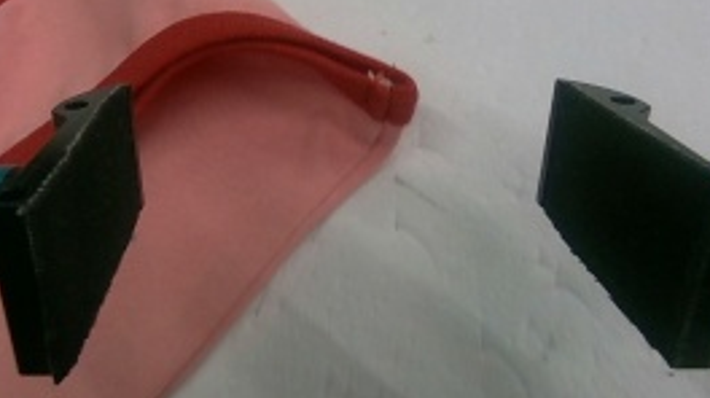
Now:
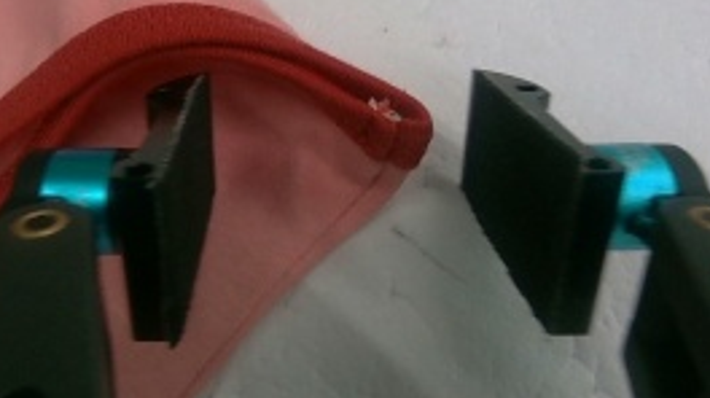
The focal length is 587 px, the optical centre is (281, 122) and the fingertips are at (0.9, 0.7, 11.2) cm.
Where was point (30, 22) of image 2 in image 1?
[107, 37]
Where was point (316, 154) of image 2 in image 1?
[331, 122]
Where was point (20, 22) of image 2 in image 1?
[98, 38]
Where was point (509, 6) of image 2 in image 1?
[483, 9]
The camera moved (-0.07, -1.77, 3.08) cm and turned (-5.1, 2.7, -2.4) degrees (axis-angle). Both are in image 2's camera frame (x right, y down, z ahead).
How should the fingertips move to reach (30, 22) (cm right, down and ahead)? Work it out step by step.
Match in image 1: (107, 37)
Lens distortion: small
Without the rotation = (107, 37) rotated by (5.1, -2.7, 2.4) degrees = (78, -27)
Shift in y = -27 - 22 = -49 px
Pixels from centre = -27 - 122 = -149 px
Depth = (focal length × move down - pixels from centre × move ahead) / shift = (587 × (-1.77) - (-149) × 3.08) / (-49) = (-1038.99 - (-458.92)) / (-49) = -580.07 / (-49) = 11.8 cm
Right of the camera = (x - centre x) × depth / focal length = (30 - 281) × 11.8 / 587 = -5.0 cm
Down from the camera = (y - centre y) × depth / focal length = (22 - 122) × 11.8 / 587 = -2.0 cm
From the fingertips = (right, down, depth) - fingertips = (-5.0, -2.0, 11.8) - (0.9, 0.7, 11.2) = (-5.9, -2.7, 0.6) cm
Between the fingers? no
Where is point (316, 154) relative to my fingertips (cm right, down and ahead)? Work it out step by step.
Match in image 1: (331, 122)
Lens distortion: small
Without the rotation = (331, 122) rotated by (5.1, -2.7, 2.4) degrees = (304, 71)
Shift in y = 71 - 154 = -83 px
Pixels from centre = 71 - 122 = -51 px
Depth = (focal length × move down - pixels from centre × move ahead) / shift = (587 × (-1.77) - (-51) × 3.08) / (-83) = (-1038.99 - (-157.08)) / (-83) = -881.91 / (-83) = 10.6 cm
Right of the camera = (x - centre x) × depth / focal length = (316 - 281) × 10.6 / 587 = 0.6 cm
Down from the camera = (y - centre y) × depth / focal length = (154 - 122) × 10.6 / 587 = 0.6 cm
From the fingertips = (right, down, depth) - fingertips = (0.6, 0.6, 10.6) - (0.9, 0.7, 11.2) = (-0.3, -0.1, -0.6) cm
Between the fingers? yes
